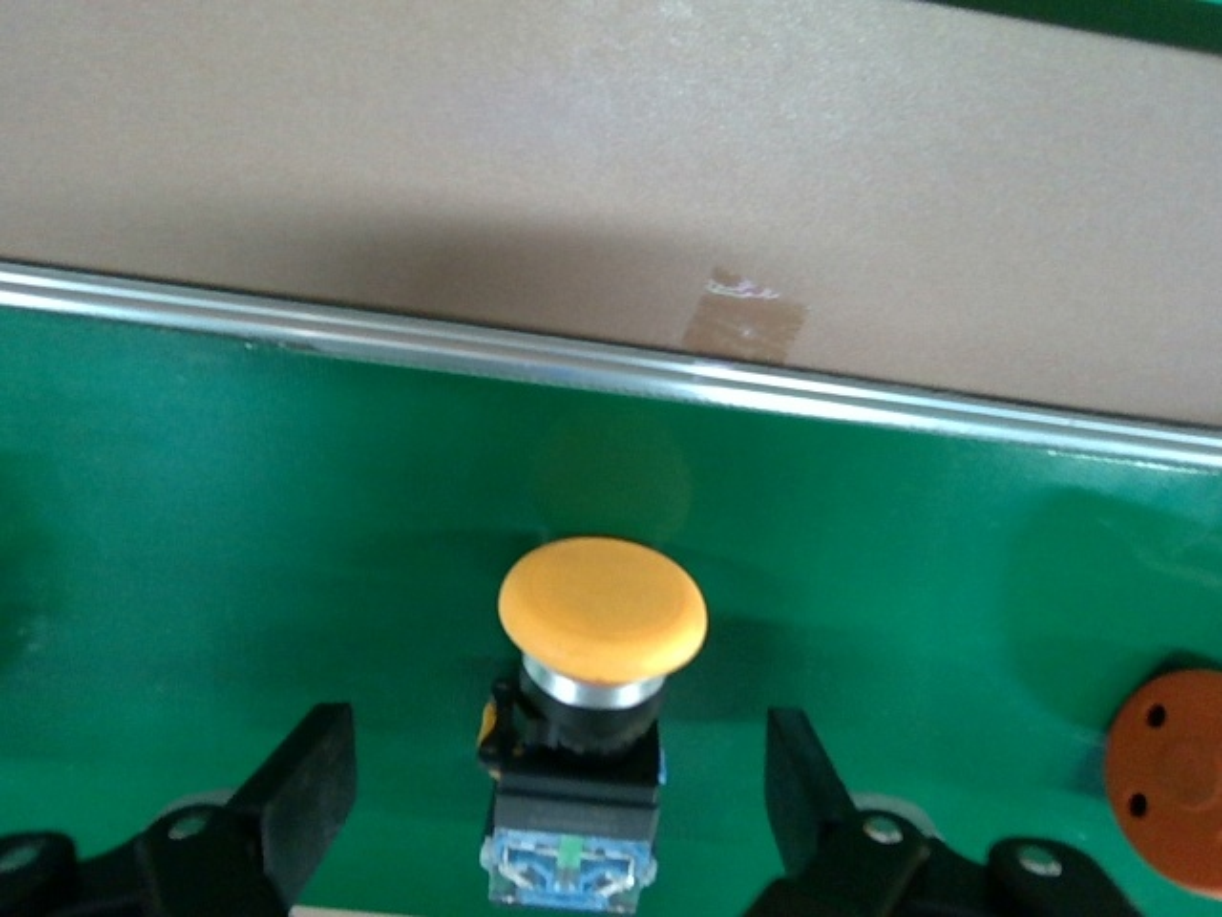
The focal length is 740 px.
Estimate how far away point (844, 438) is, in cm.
14.4
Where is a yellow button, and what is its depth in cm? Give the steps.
Location: (604, 610)
Opposite edges: (501, 610), (705, 610)
Span in pixels = 705 - 501 = 204 px
Actual span ≈ 3.9 cm
Depth = focal length * actual span / span in pixels = 740 * 3.9 / 204 = 14.1 cm
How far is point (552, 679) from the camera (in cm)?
13.7
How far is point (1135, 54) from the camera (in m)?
0.181
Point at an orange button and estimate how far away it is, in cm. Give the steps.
Location: (1165, 740)
Opposite edges: (1163, 677), (1163, 874)
Span in pixels = 874 - 677 = 197 px
Actual span ≈ 4.3 cm
Depth = focal length * actual span / span in pixels = 740 * 4.3 / 197 = 16.2 cm
